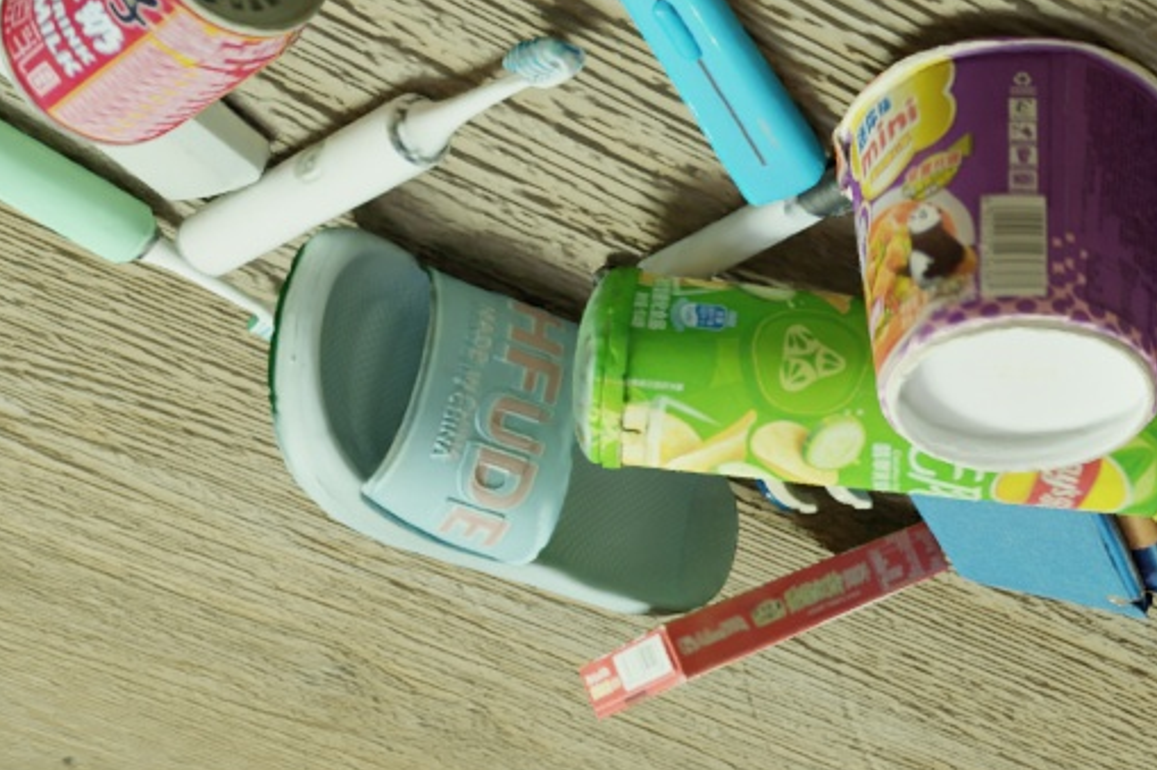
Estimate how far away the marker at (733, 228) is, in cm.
72.7
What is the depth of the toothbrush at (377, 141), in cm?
71.7
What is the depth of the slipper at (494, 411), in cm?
81.3
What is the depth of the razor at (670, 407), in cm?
82.0
